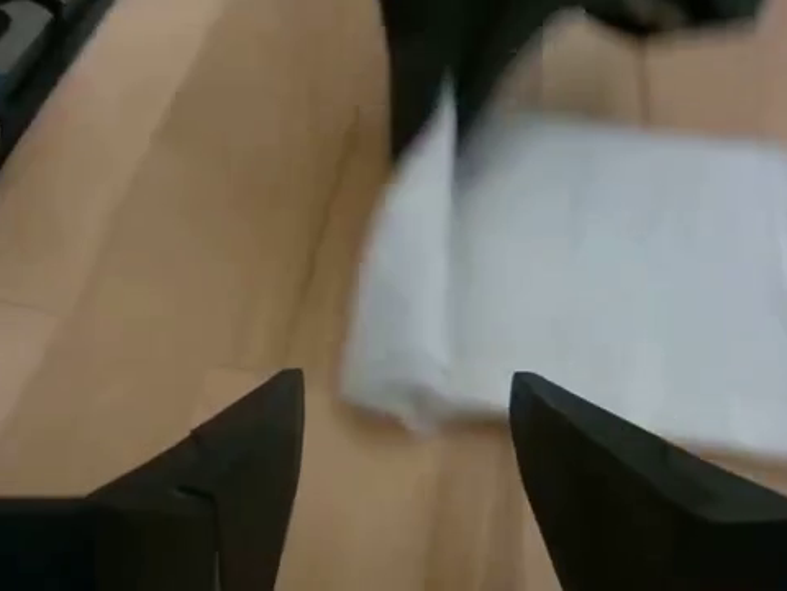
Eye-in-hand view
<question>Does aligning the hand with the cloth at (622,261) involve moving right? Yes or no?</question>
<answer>Yes</answer>
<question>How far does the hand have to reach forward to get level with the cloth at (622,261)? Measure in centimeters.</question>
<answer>7.5 centimetres</answer>
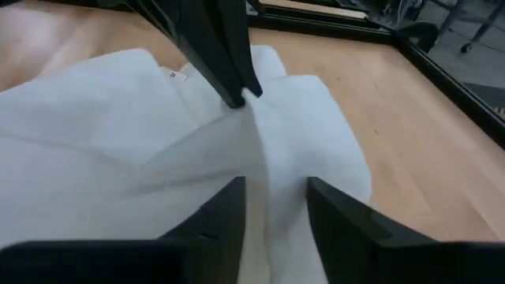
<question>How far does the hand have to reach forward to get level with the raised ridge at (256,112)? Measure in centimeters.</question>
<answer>0.7 centimetres</answer>
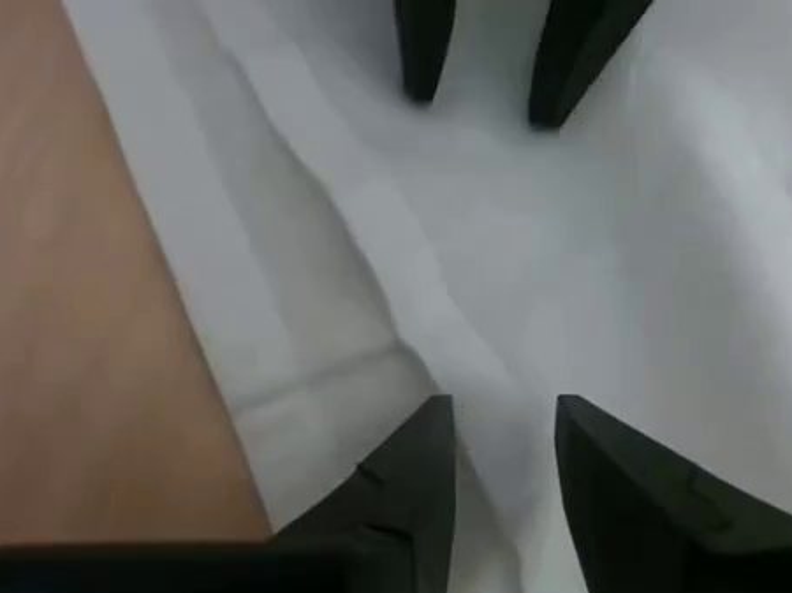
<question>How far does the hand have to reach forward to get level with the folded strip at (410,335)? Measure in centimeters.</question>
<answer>1.1 centimetres</answer>
